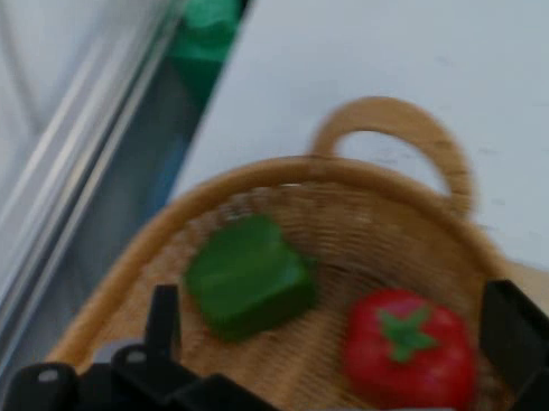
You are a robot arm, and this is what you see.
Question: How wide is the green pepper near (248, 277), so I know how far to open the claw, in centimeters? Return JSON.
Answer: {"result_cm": 7.2}

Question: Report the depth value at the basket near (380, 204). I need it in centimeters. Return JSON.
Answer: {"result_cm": 43.4}

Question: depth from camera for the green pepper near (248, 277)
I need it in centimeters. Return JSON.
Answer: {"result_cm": 41.8}

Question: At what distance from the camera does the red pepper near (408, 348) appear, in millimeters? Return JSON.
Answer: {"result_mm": 381}

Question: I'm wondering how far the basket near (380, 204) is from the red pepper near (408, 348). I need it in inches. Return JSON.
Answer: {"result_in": 3.8}

